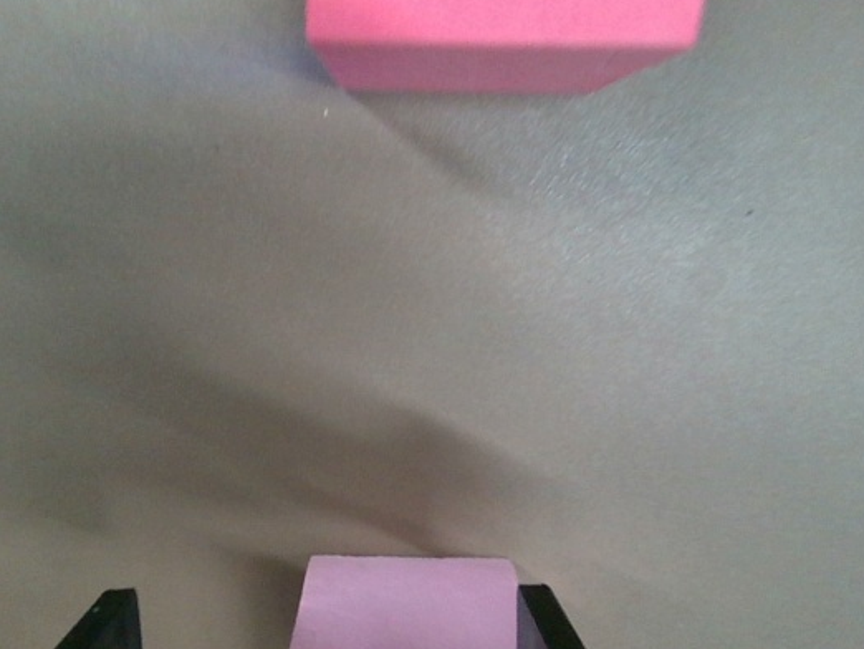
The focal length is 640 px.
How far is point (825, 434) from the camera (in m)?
0.171
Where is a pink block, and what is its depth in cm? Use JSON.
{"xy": [399, 27], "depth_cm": 9.6}
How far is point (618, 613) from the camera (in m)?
0.188
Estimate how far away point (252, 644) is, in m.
0.199
